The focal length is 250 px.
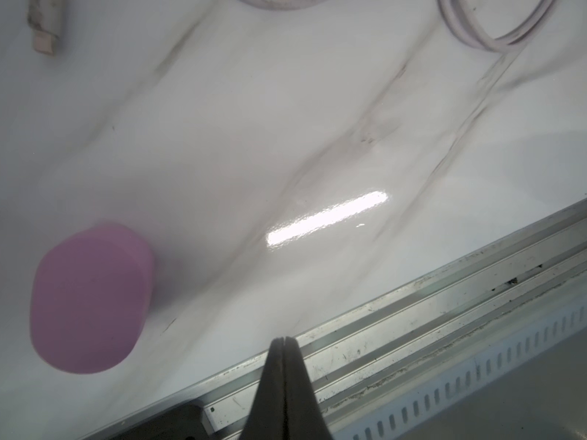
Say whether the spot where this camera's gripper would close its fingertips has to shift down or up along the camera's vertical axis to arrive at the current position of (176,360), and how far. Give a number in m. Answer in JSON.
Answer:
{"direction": "down", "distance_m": 0.027}

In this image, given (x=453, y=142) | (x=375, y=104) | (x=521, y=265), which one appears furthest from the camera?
(x=521, y=265)

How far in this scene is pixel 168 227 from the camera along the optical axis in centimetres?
12.3

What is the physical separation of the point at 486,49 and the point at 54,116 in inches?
9.00

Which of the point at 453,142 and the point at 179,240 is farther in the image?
the point at 453,142

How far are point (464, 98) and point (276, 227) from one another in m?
0.14

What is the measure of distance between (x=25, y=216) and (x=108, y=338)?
0.06 metres

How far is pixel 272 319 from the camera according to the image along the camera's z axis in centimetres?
15.3

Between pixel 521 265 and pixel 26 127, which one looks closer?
pixel 26 127

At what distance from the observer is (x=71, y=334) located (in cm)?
10.1

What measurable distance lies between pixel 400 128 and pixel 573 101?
0.468 ft

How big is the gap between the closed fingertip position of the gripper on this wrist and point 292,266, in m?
0.06

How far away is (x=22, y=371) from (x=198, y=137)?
0.459ft

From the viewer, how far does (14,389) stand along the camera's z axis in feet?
0.40

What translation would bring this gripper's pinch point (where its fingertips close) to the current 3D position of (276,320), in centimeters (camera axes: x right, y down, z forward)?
(-0.8, 1.0, 5.8)

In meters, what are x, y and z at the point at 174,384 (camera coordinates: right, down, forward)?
(-0.070, 0.090, 0.145)

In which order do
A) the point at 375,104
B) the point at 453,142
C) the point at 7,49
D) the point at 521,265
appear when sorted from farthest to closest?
the point at 521,265
the point at 453,142
the point at 375,104
the point at 7,49

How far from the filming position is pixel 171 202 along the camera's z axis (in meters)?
0.12

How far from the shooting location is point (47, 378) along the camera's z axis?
0.12 metres

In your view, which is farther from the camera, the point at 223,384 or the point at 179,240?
the point at 223,384

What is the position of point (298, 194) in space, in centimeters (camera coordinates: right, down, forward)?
(0.3, -1.3, 13.8)

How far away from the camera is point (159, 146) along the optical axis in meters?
0.11

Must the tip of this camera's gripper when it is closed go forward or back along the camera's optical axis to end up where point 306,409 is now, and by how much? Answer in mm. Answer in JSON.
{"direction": "back", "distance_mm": 33}

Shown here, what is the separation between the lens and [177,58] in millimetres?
107

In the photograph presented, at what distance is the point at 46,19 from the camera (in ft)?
0.30

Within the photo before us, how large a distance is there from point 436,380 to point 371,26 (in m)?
0.24

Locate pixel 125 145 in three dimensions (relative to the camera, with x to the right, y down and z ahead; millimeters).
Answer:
(-77, -32, 109)
